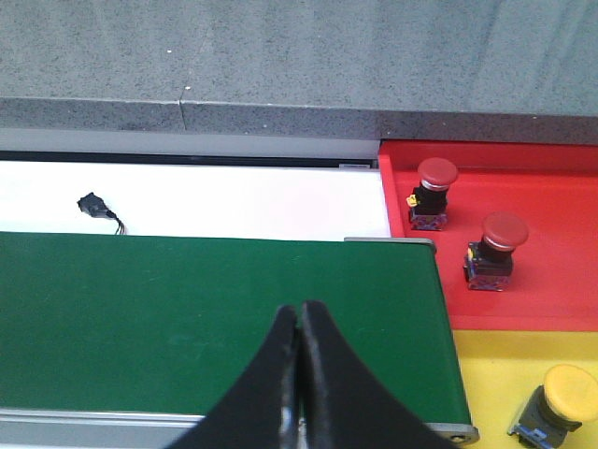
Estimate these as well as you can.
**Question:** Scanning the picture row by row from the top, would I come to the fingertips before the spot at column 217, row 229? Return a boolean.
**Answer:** False.

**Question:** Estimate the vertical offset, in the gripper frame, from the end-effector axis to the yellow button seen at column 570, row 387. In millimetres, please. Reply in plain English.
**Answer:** The up/down move of the end effector in its own frame that lines it up with the yellow button seen at column 570, row 387 is 139 millimetres down.

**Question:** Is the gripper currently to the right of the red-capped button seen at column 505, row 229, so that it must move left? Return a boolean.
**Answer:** False

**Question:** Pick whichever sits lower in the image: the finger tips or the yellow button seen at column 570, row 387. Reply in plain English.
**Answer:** The yellow button seen at column 570, row 387 is lower in the image.

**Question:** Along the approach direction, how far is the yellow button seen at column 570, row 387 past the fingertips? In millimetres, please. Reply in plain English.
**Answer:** The approach depth from the fingertips to the yellow button seen at column 570, row 387 is about 140 millimetres.

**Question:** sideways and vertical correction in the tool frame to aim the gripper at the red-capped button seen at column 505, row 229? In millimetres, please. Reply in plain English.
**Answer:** The sideways and vertical offset from the gripper's axis to the red-capped button seen at column 505, row 229 is 178 millimetres right and 80 millimetres down.

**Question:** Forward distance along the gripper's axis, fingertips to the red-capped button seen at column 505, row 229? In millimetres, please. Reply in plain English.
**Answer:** The approach-axis offset between the TCP and the red-capped button seen at column 505, row 229 is 264 millimetres.

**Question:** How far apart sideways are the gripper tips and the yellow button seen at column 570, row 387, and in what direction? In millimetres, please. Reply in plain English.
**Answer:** Relative to the jaws, the side-to-side position of the yellow button seen at column 570, row 387 is 175 millimetres right.

